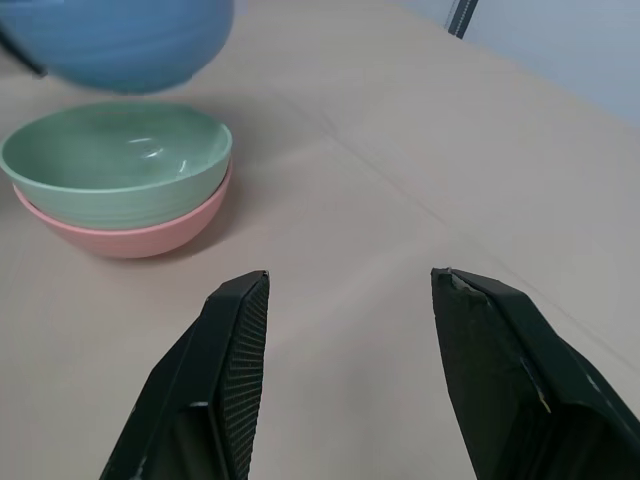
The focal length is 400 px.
[request] Work out how far the pink bowl located at 141,238 is from the spot at pixel 335,203. [cm] A rough figure will do. Reply in plain English.
[reply] Roughly 16 centimeters in a straight line.
[request] which is nearer, the pink bowl located at 141,238 or the spot at pixel 382,230
Reply in plain English.
[reply] the pink bowl located at 141,238
[request] Tell me if the spot at pixel 250,319 is beyond 20 centimeters from the camera.
[reply] no
[request] Estimate how far from the lens the spot at pixel 335,203 is. [cm] A rough figure will do. Reply in plain English.
[reply] Looks like 34 centimeters.
[request] Is the spot at pixel 358,295 more distant from the camera than 60 centimeters?
[reply] no
[request] How long would a straight line from the spot at pixel 358,295 to the spot at pixel 382,230 be, in cm? A rough figure will do. Reply in plain English.
[reply] roughly 8 centimeters
[request] distance camera the spot at pixel 281,154
[cm] A rough figure will do. Reply in plain English.
[reply] 38 centimeters or so.
